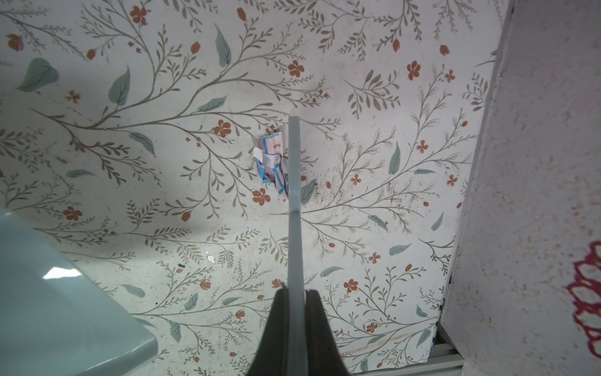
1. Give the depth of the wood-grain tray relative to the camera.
No wood-grain tray in view, so I can't say.
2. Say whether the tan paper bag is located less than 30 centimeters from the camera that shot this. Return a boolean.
No tan paper bag in view, so I can't say.
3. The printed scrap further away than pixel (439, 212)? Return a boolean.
False
